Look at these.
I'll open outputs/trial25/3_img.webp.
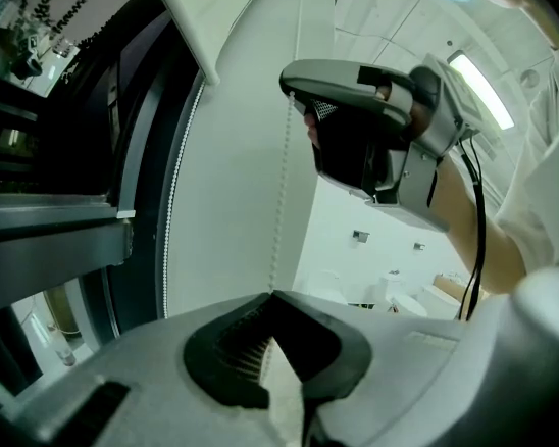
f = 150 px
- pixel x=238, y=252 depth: 9.5 inches
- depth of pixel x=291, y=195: 9.2 inches
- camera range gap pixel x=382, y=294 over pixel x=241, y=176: 57.6 inches
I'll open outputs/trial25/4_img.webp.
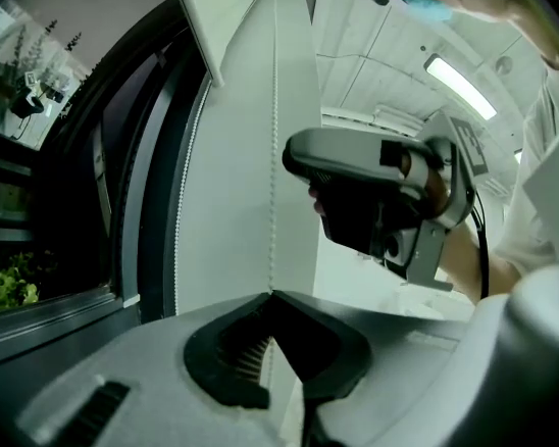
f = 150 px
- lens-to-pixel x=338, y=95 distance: 56.5 inches
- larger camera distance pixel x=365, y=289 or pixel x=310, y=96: Pixel x=365, y=289
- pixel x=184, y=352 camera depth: 1.6 inches
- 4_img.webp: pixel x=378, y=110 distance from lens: 54.6 inches
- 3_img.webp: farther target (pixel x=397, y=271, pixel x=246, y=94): Pixel x=397, y=271
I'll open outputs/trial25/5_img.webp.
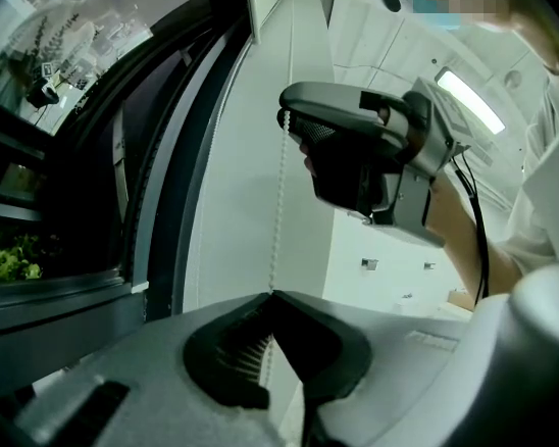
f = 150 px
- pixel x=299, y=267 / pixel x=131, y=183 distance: 12.0 inches
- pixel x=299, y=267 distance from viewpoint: 9.1 inches
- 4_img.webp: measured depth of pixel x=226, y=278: 8.8 inches
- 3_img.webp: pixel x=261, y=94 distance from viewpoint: 8.4 inches
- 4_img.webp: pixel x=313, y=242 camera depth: 9.2 inches
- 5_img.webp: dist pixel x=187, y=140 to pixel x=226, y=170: 3.4 inches
